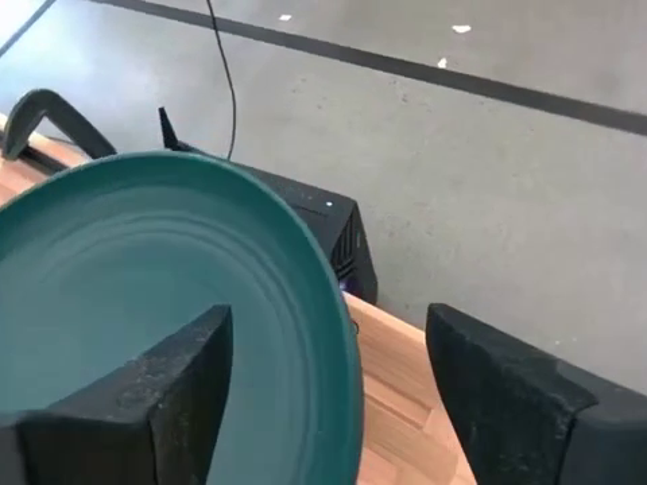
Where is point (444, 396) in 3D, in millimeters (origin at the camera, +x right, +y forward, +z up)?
(27, 99, -34)

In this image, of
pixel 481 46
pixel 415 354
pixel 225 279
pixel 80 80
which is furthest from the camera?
pixel 80 80

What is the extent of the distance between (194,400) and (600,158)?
145.6 cm

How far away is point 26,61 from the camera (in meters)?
2.021

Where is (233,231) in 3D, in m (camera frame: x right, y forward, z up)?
(-0.036, 0.173, 0.005)

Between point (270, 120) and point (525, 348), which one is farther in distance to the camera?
point (270, 120)

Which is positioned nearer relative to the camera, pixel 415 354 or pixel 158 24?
pixel 415 354

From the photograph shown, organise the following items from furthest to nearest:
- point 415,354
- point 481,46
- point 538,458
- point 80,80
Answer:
point 80,80 → point 481,46 → point 415,354 → point 538,458

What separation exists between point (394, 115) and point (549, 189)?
516 mm

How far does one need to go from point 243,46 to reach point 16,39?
1.331 m

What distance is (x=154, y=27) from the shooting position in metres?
1.924

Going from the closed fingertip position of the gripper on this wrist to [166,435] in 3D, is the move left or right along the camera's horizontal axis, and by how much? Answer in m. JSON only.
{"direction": "left", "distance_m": 0.025}

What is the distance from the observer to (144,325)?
175mm

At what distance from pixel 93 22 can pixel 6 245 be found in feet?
7.739

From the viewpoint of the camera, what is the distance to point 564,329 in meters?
1.090

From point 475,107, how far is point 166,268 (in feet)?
4.649

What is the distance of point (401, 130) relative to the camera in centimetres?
142.6

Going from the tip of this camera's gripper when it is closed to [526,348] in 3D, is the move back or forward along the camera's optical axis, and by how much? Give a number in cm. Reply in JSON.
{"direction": "back", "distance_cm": 2.7}

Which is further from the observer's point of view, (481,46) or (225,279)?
(481,46)

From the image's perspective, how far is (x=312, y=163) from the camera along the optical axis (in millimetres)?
1429

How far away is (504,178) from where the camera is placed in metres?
1.292

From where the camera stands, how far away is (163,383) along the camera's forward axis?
64 mm

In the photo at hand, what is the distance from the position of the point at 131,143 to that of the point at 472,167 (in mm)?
1221

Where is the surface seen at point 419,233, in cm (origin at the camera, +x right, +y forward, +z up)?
(26.9, 126.0, 2.4)

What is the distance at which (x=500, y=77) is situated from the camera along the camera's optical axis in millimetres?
1444

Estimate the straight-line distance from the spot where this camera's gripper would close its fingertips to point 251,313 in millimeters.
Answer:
61

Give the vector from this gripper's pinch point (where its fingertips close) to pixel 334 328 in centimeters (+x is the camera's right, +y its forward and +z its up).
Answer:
(0.1, 3.5, -0.9)
